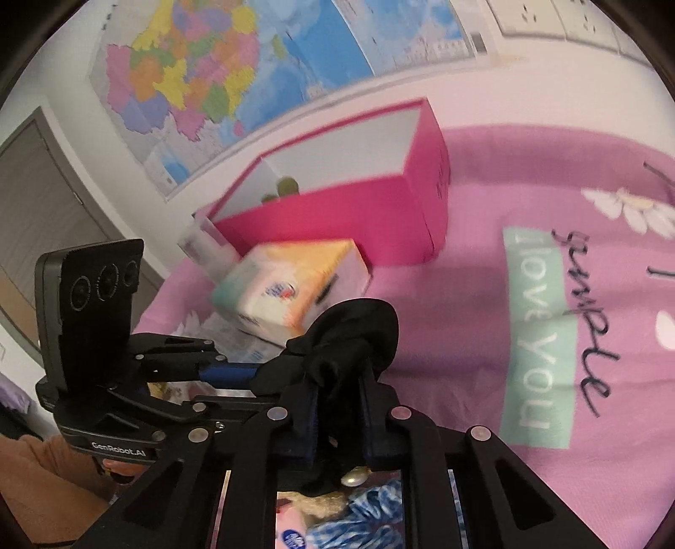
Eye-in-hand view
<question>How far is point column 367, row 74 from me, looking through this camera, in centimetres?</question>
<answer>24.2</answer>
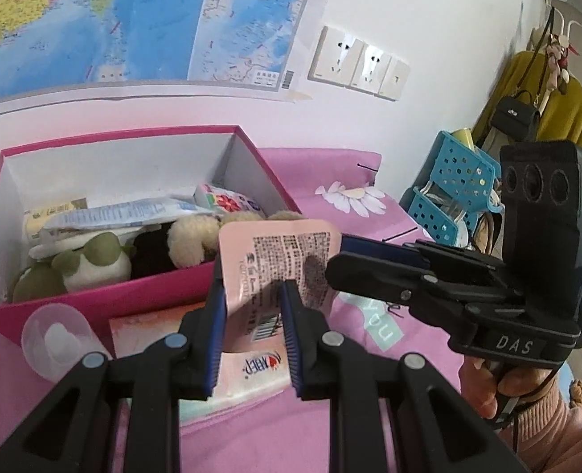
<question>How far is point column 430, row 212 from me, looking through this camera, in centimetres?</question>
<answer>82.2</answer>
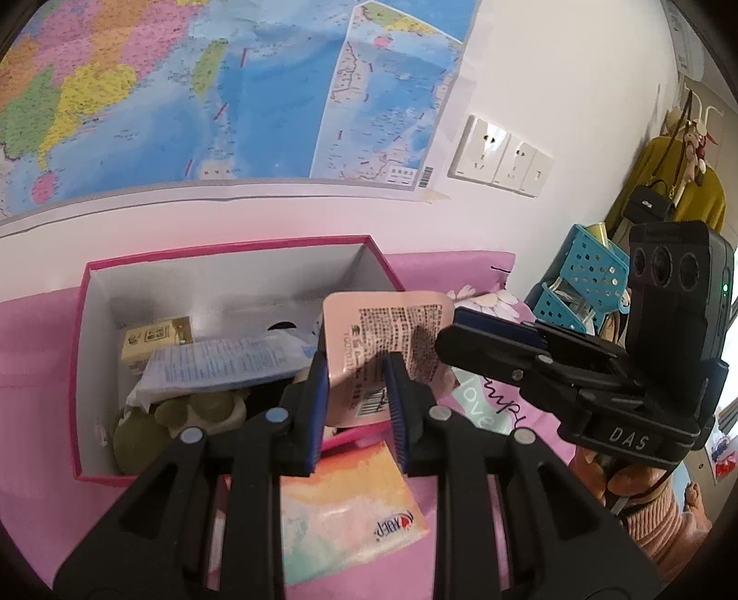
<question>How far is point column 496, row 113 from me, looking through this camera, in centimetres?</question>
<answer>28.0</answer>
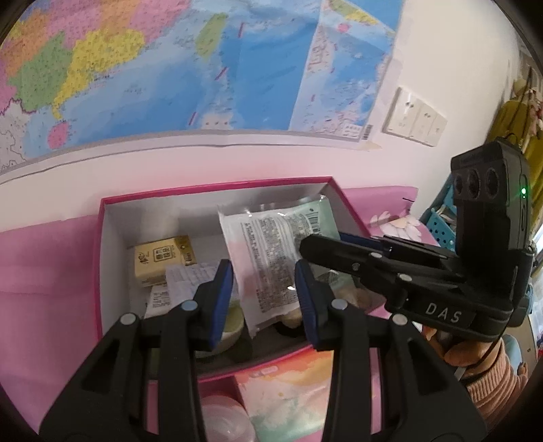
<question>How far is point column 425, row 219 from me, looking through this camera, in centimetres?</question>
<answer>70.4</answer>
